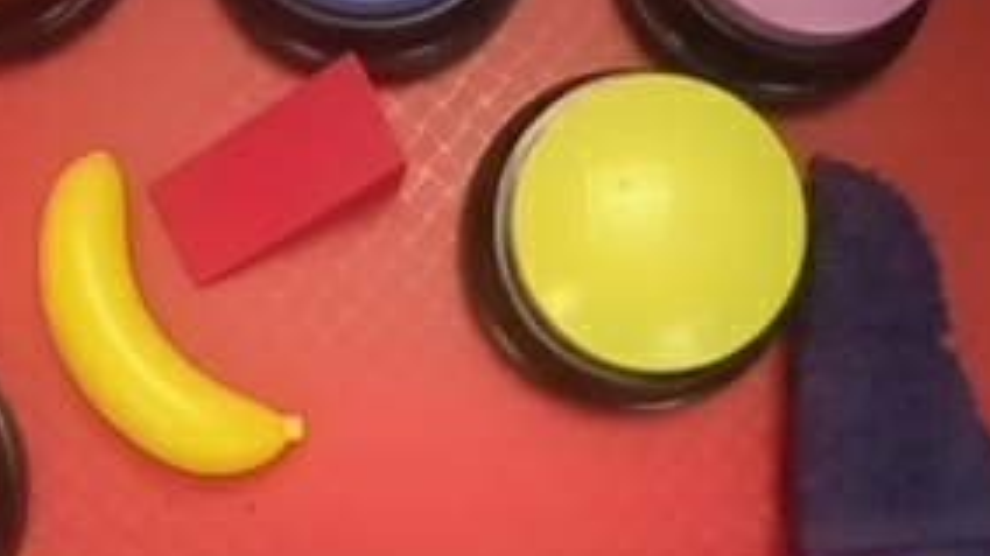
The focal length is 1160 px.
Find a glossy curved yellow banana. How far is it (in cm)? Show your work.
Position in the image: (141, 323)
Edge pixels: (47, 205), (239, 472)
Size in the image = √((239 - 47)² + (472 - 205)²) = 329 px
True size ≈ 8.3 cm
Depth = focal length × true size / size in the image = 1160 × 8.3 / 329 = 29.3 cm
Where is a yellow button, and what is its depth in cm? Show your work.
Position in the image: (652, 229)
Edge pixels: (498, 223), (806, 223)
Size in the image = 806 - 498 = 308 px
True size ≈ 7.6 cm
Depth = focal length × true size / size in the image = 1160 × 7.6 / 308 = 28.6 cm
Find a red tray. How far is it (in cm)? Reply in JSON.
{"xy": [351, 554], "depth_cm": 30.8}
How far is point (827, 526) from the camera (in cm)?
30.2
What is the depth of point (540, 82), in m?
0.32
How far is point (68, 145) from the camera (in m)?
0.31
